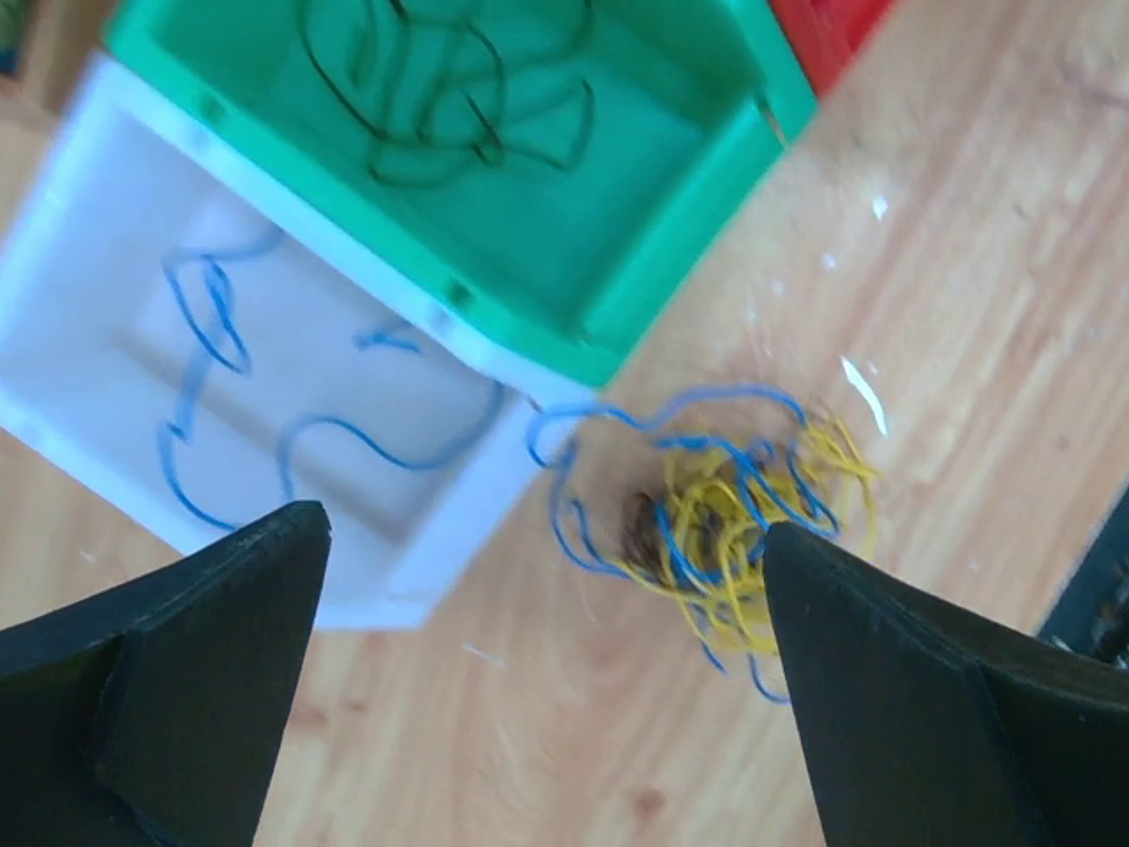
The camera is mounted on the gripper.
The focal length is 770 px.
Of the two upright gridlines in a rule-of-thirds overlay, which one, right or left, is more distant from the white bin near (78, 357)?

Right

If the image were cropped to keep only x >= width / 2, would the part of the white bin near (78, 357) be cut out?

Yes

